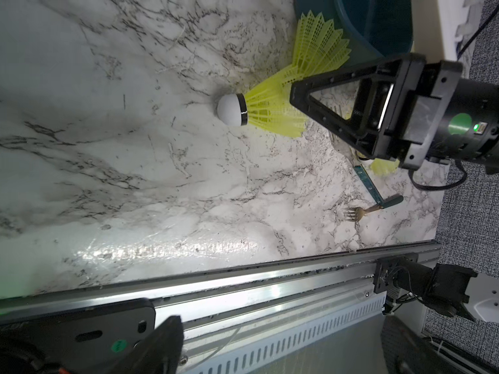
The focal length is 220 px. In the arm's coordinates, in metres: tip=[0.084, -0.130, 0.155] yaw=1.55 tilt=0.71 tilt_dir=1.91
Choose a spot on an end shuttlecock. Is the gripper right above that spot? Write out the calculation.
End shuttlecock: pixel (231, 106)
Going straight down, the gripper lands at: (178, 229)
Offset right in the image: about 0.049 m
Offset up in the image: about 0.104 m
Image right, in the arm's axes = (cos(yaw), sin(yaw)) = (cos(1.55), sin(1.55)) = (0.021, 1.000)
Image up, in the arm's axes = (-sin(yaw), cos(yaw)) = (-1.000, 0.021)
Move = offset right * image right + offset up * image up = 0.049 * (0.021, 1.000) + 0.104 * (-1.000, 0.021) = (-0.103, 0.051) m
Target = tip + move = (0.084, -0.130) + (-0.103, 0.051) = (-0.019, -0.079) m
Length of the move = sqrt((-0.103)^2 + 0.051^2) = 0.115 m
Lined up (within 0.02 m)? 0.115 >= 0.02, so no
